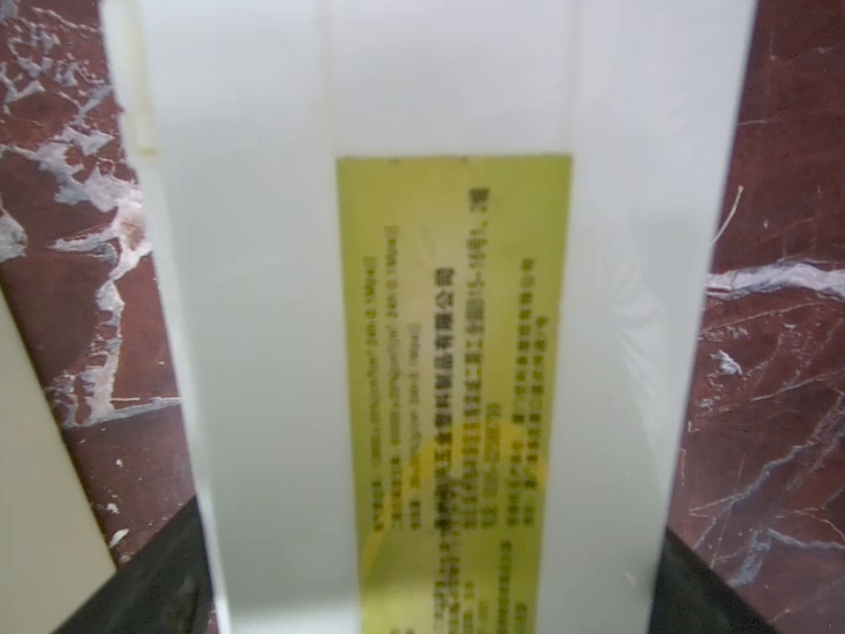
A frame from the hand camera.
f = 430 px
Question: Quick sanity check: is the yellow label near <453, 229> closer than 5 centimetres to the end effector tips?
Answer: No.

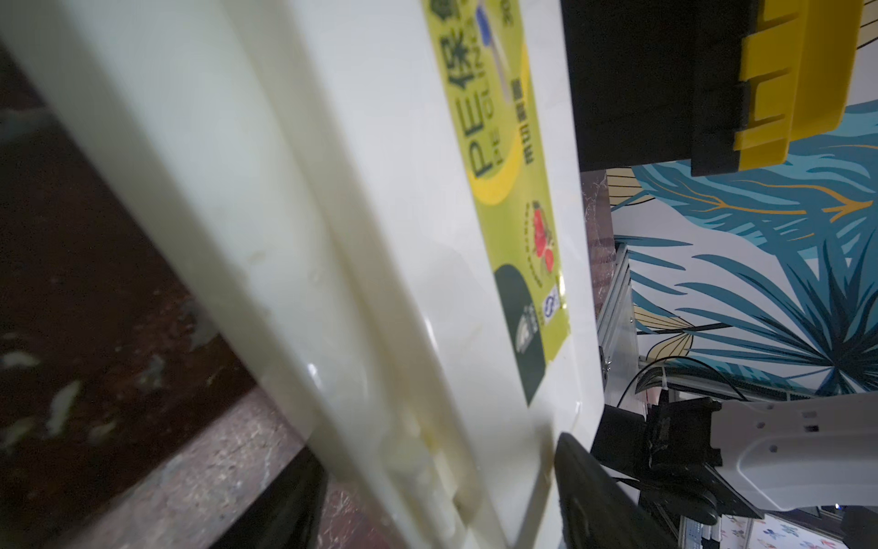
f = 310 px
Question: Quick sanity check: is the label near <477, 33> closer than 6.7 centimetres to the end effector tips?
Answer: No.

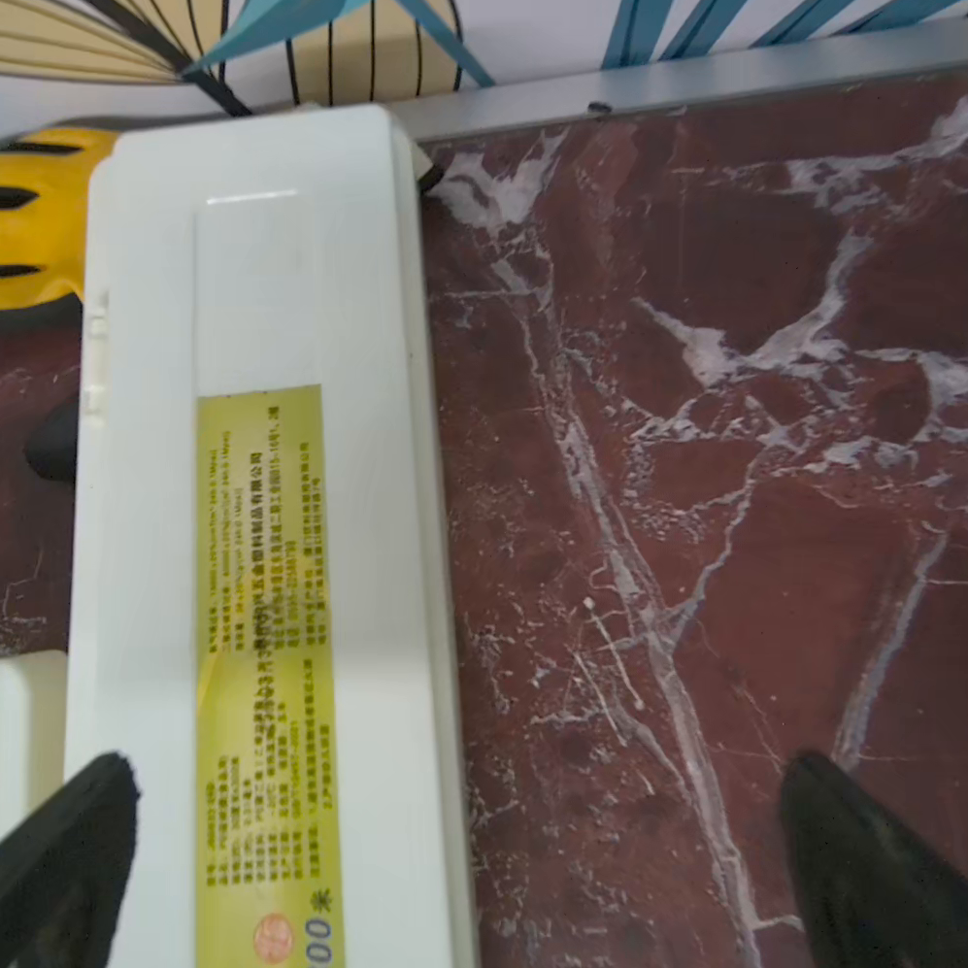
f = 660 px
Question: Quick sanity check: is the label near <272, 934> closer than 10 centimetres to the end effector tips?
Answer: Yes.

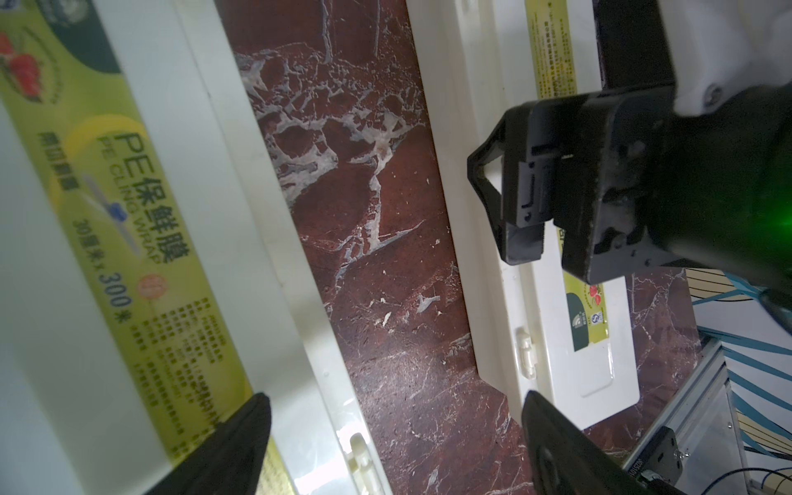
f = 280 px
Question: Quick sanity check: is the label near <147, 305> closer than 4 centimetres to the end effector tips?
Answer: No.

